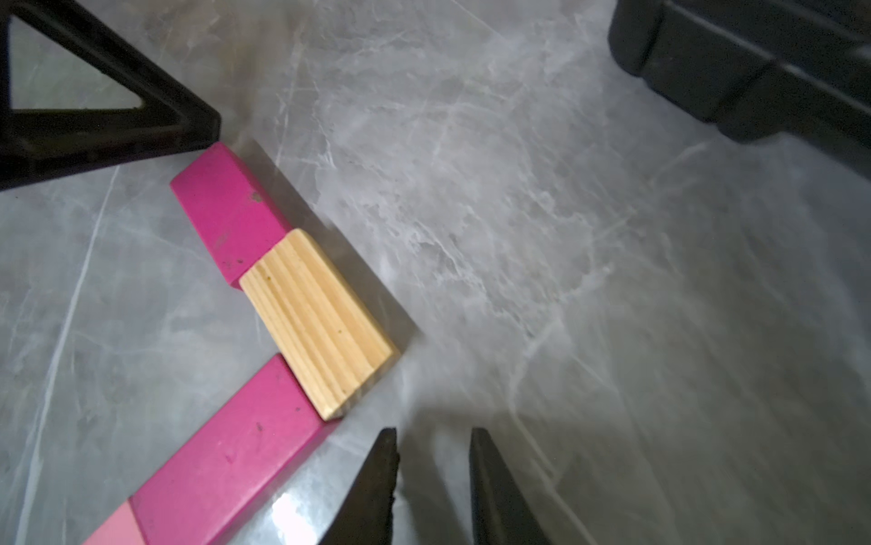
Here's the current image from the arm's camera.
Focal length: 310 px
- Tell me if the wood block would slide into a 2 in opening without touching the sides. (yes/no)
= Yes
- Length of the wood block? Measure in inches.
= 2.4
